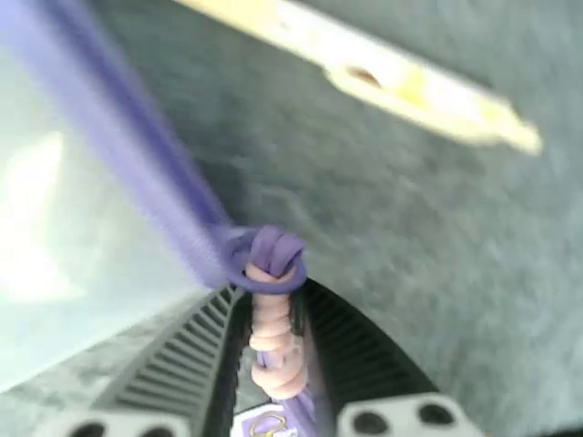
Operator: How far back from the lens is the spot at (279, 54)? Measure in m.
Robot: approx. 0.102 m
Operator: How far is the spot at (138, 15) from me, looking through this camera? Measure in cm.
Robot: approx. 9.7 cm
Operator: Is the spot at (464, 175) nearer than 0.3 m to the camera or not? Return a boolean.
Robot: true
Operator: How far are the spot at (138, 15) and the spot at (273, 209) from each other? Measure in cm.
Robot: approx. 6.1 cm
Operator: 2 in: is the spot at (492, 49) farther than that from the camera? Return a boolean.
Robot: true
